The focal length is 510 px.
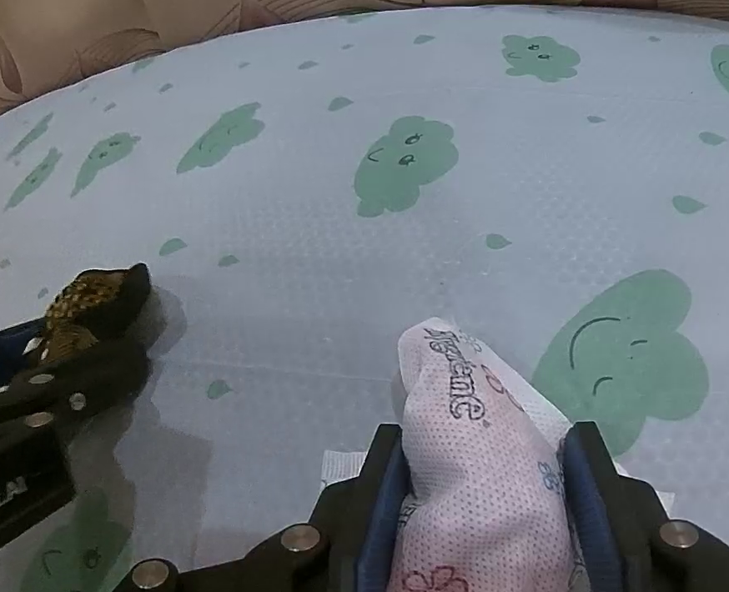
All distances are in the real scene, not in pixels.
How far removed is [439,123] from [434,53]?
0.087 meters

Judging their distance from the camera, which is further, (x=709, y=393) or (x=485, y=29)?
(x=485, y=29)

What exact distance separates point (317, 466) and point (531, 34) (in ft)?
0.921

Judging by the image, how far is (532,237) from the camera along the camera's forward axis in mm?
166

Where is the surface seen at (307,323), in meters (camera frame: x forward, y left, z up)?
(0.164, 0.018, -0.009)

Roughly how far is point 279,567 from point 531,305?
106mm

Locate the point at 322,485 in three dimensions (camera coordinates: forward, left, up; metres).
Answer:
(0.126, 0.012, -0.048)

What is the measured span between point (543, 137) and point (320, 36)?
0.217 m

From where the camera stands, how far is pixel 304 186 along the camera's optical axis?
0.216 m

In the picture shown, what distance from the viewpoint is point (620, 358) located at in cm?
12.8

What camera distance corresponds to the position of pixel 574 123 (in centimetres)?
20.7

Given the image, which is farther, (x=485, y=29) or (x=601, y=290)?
(x=485, y=29)

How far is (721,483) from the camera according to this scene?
0.317ft

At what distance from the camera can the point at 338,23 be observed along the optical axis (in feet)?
1.148

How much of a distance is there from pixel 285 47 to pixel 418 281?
0.871 ft

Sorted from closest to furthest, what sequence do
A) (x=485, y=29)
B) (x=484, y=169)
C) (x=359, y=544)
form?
(x=359, y=544) → (x=484, y=169) → (x=485, y=29)

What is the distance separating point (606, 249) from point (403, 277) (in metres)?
0.068

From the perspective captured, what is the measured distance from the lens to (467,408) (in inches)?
4.04

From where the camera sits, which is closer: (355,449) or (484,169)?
(355,449)

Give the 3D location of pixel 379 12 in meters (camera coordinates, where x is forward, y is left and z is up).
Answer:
(0.348, -0.001, 0.213)

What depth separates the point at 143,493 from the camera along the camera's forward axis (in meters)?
0.137

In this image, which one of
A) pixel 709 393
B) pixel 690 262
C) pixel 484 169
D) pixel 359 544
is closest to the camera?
pixel 359 544

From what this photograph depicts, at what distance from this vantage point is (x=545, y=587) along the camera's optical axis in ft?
0.270
